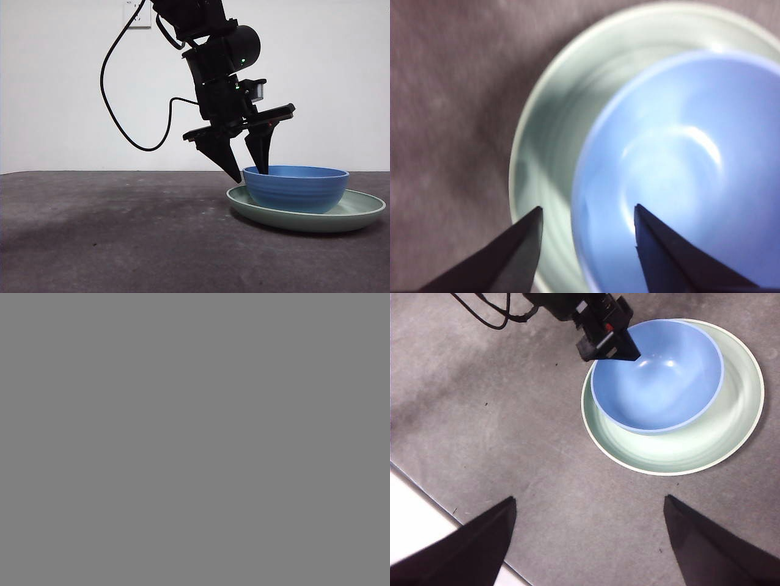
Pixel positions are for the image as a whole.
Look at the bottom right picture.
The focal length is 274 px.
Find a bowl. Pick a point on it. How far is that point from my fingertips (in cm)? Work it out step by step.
Where the fingertips would meet: pixel (591, 504), depth ≈ 12.3 cm
Bowl: pixel (657, 378), depth ≈ 35.4 cm
Ahead = object depth − fingertip depth = 35.4 − 12.3 = 23.1 cm
Right of the fingertips ≈ 8.6 cm
Down from the fingertips ≈ -10.7 cm
Distance = √(ahead² + right² + down²) = √(23.1² + 8.6² + (-10.7)²) = 26.9 cm
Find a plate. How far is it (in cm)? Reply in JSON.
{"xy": [683, 449], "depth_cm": 31.2}
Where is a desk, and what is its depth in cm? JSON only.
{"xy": [512, 416], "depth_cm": 39.6}
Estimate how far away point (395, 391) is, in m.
0.487
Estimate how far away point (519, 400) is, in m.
0.402
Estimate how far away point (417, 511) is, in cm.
38.1
